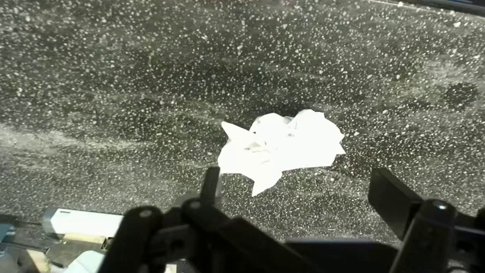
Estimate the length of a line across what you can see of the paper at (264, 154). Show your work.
Physical span ~ 13.3 cm
Opposite edges: (218, 162), (341, 141)
Apparent span = sqrt((341 - 218)**2 + (162 - 141)**2) = 125 px
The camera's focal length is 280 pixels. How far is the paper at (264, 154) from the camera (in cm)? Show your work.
Distance = focal length * physical span / apparent span = 280 * 13.3 / 125 = 29.8 cm
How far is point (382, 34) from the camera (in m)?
0.25
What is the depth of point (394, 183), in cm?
13.6
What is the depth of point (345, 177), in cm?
35.6
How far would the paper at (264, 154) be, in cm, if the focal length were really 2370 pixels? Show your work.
Distance = focal length * physical span / apparent span = 2370 * 13.3 / 125 = 252.2 cm
